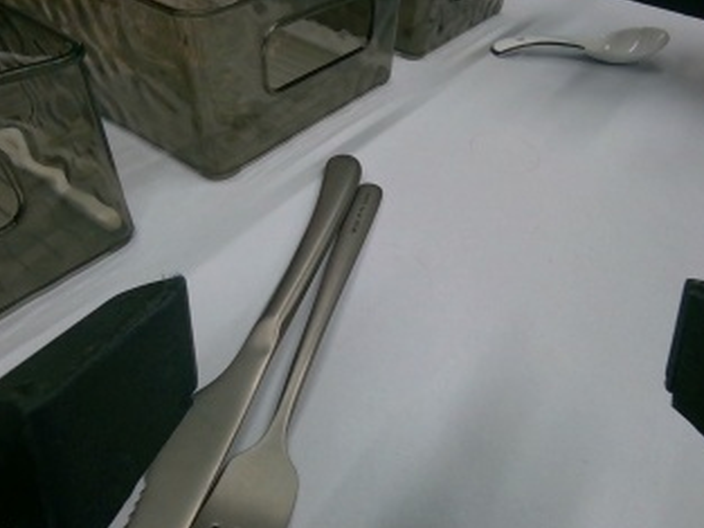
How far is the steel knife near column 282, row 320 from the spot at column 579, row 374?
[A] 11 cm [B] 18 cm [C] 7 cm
[A] 11 cm
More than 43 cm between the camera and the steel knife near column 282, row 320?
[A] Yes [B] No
[B] No
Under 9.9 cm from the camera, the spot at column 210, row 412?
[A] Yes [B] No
[B] No
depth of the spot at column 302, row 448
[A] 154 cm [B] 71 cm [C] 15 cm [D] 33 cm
[C] 15 cm
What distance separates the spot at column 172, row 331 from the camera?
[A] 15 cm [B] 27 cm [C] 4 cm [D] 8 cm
[D] 8 cm
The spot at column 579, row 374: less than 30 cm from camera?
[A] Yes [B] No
[A] Yes
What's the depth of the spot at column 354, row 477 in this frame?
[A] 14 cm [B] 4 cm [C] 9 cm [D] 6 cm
[A] 14 cm
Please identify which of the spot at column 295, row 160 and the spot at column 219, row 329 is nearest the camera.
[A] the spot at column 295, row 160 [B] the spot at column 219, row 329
[B] the spot at column 219, row 329
